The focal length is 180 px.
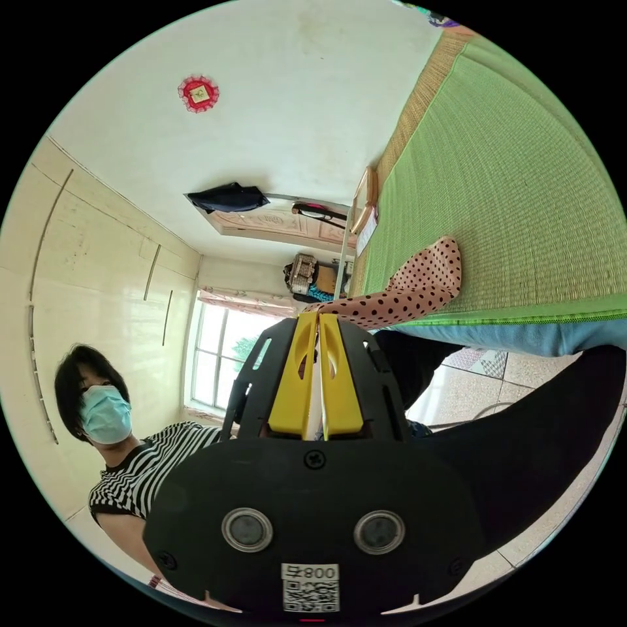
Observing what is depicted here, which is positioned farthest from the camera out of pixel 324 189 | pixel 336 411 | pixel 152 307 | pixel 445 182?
pixel 152 307

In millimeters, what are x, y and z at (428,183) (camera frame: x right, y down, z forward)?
(346, -414, 405)

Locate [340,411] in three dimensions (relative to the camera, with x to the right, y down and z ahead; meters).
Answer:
(0.009, 0.036, 0.065)

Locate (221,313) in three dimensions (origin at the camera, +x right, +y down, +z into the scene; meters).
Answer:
(-2.013, -0.118, 3.624)

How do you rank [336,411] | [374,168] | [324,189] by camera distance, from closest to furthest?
[336,411]
[374,168]
[324,189]

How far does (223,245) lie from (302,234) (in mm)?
1511

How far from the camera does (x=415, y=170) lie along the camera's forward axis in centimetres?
48.0

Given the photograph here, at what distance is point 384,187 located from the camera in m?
0.801

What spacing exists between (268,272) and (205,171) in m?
2.446

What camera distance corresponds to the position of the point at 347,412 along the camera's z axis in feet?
0.211

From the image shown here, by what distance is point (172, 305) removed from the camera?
283.2cm

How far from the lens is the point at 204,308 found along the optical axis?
3.616 m

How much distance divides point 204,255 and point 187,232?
1138mm

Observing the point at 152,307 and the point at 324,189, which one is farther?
the point at 152,307

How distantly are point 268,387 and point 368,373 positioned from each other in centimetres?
4.4

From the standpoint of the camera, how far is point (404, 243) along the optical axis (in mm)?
570

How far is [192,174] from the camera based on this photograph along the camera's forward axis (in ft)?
3.420

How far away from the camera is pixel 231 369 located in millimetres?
3673

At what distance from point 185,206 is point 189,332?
8.945 feet

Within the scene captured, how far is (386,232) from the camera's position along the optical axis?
742 millimetres

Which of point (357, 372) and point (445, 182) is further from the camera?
point (445, 182)

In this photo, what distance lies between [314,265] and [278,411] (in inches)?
113.88
